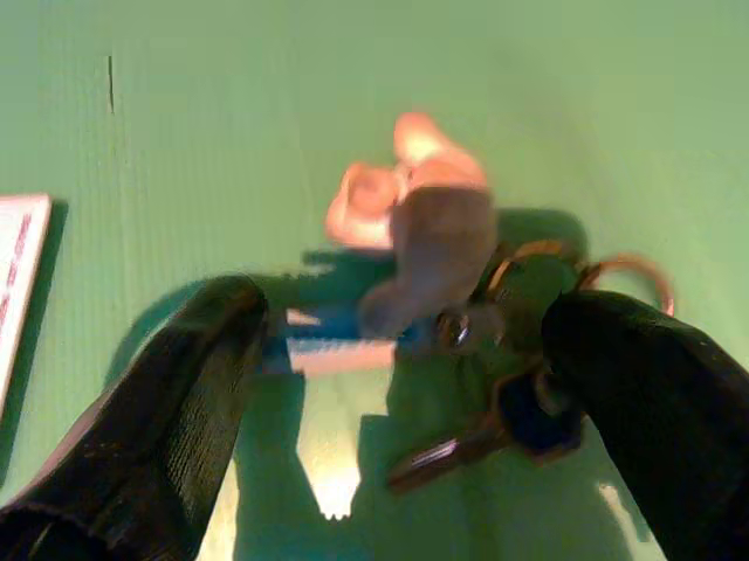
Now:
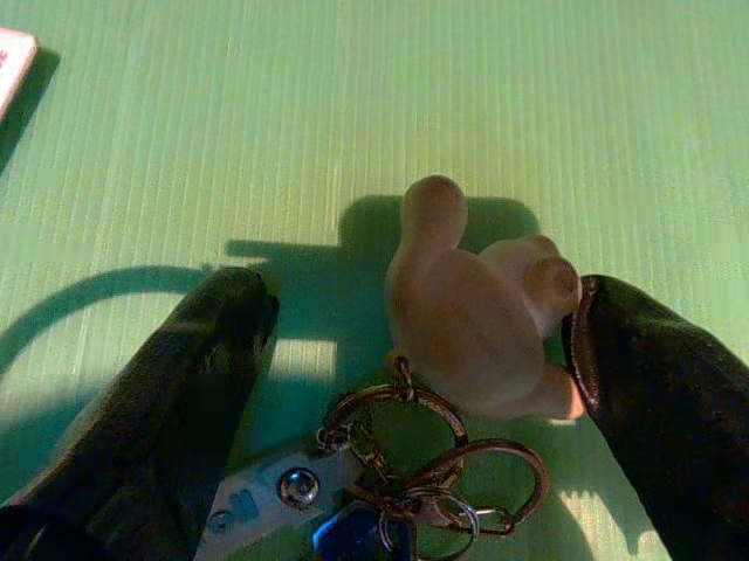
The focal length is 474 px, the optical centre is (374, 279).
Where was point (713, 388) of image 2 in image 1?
on the gripper
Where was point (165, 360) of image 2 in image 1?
on the gripper
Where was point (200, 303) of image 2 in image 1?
on the gripper
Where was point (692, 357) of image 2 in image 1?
on the gripper
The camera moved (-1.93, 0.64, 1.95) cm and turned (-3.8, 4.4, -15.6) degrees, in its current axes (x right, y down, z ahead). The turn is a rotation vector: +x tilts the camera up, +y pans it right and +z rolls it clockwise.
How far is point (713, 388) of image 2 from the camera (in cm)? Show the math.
Same point in image 1: it moves with the camera, so can't triangulate
Depth by eye ≈ 6.5 cm
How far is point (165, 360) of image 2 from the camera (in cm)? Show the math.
Same point in image 1: it moves with the camera, so can't triangulate
Depth by eye ≈ 6.7 cm
